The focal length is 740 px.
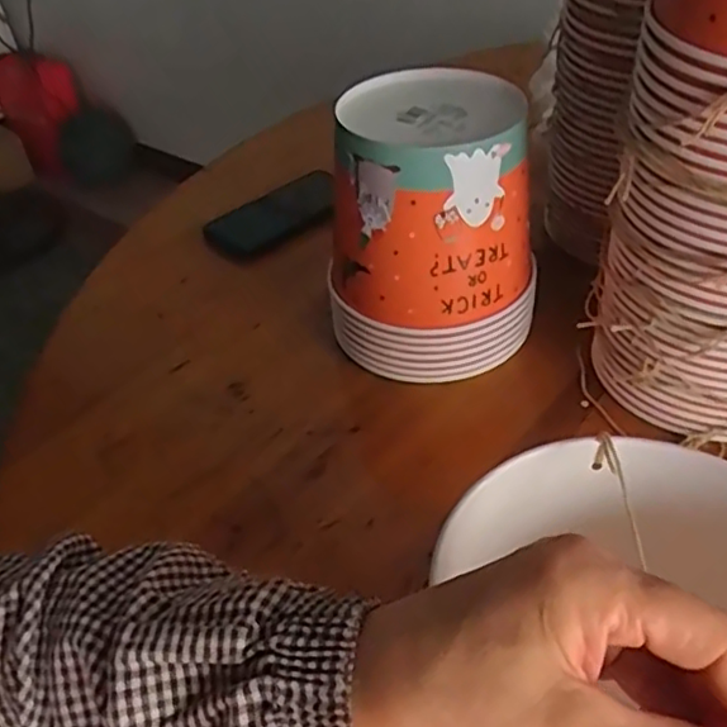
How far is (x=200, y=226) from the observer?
790mm

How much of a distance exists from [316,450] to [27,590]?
10.96 inches

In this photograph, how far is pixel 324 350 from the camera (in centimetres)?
61.7

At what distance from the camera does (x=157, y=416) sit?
0.560 m

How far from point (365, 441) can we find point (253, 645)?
314mm

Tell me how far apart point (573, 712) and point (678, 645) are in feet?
0.110

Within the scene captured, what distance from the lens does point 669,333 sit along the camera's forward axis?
455 millimetres

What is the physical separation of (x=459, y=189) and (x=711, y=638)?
33.1cm

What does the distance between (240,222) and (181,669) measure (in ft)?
1.917

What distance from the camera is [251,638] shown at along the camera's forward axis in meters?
0.217

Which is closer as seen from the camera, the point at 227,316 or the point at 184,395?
the point at 184,395

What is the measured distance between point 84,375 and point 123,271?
161 millimetres

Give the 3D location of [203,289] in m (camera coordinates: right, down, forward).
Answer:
(-0.150, -0.069, 0.696)

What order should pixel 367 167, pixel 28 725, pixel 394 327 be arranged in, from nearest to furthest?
pixel 28 725 → pixel 367 167 → pixel 394 327

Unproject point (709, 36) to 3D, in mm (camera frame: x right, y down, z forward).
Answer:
(168, -159, 355)

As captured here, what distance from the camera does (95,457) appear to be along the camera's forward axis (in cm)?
53.4

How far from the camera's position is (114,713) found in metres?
0.220

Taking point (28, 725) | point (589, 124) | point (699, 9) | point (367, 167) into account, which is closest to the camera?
point (28, 725)

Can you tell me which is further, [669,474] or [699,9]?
[699,9]

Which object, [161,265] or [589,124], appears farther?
[161,265]

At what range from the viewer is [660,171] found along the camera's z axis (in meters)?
0.414

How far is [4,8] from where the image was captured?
2.267 m

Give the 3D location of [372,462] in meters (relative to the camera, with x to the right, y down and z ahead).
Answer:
(0.007, 0.069, 0.514)
